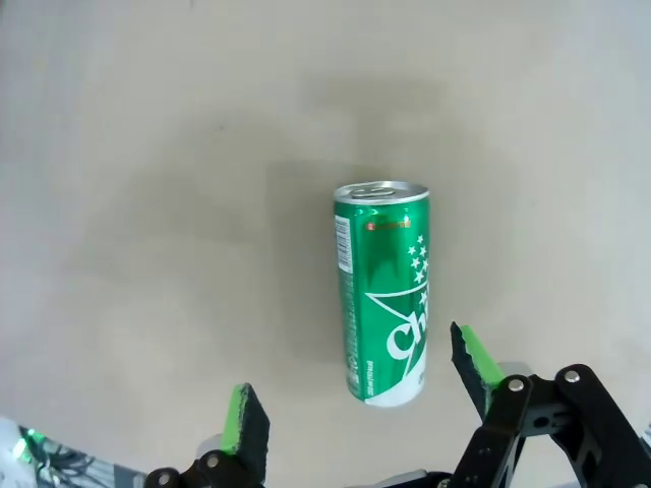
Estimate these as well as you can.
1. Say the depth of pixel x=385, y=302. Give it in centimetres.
It's about 18.6 centimetres away.
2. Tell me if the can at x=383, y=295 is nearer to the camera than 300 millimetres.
yep
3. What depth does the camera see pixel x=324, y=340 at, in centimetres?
25.7 centimetres.
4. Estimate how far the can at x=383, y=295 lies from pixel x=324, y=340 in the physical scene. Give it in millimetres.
My estimate is 89 millimetres.
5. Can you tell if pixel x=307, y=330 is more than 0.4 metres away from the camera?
nope
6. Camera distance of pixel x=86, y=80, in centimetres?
The camera is 18.7 centimetres from pixel x=86, y=80.
